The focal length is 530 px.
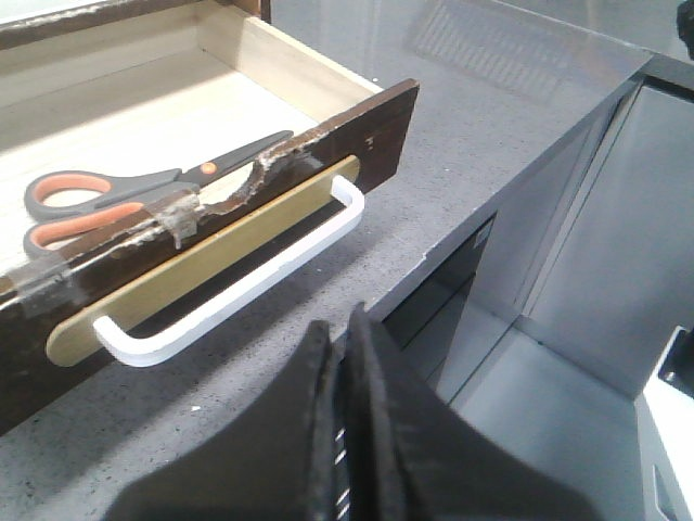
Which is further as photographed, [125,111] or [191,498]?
[125,111]

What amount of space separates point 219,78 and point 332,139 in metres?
0.184

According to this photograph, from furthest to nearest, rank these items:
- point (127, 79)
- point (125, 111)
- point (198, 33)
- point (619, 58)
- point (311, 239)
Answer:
1. point (619, 58)
2. point (198, 33)
3. point (127, 79)
4. point (125, 111)
5. point (311, 239)

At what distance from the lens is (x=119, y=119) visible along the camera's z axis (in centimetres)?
38.6

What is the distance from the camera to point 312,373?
0.090 m

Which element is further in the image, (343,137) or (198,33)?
(198,33)

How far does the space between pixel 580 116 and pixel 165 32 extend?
0.518 meters

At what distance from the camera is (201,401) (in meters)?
0.368

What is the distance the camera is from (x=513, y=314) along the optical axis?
1.389 meters

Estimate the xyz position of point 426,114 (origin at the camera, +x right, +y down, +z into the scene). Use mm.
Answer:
(99, -154, 671)

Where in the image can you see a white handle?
(248, 289)

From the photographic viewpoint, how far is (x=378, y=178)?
1.223 ft

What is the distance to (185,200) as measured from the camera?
24.3 centimetres

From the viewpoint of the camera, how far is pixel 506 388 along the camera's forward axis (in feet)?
4.377

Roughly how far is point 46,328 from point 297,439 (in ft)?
0.614

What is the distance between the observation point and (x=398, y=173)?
1.894 feet

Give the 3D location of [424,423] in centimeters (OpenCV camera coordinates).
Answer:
(1.0, 2.5, 7.3)

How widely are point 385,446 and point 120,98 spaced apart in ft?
1.318

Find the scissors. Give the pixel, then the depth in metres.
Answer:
(119,195), 0.321 metres

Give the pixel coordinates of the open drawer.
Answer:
[271,200]
